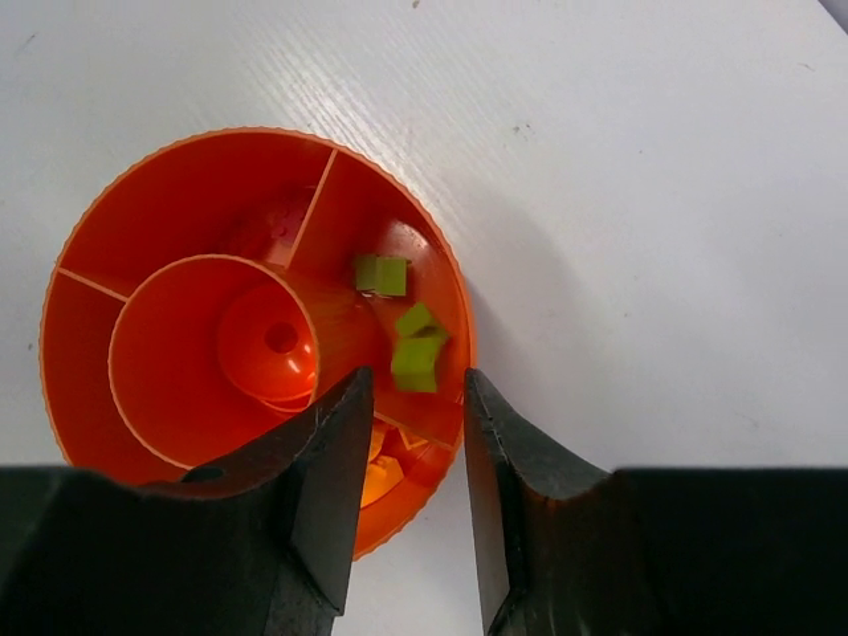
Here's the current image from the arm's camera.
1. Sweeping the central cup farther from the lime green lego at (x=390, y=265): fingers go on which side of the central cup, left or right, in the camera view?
right
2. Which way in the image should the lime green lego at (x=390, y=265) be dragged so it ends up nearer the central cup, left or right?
left
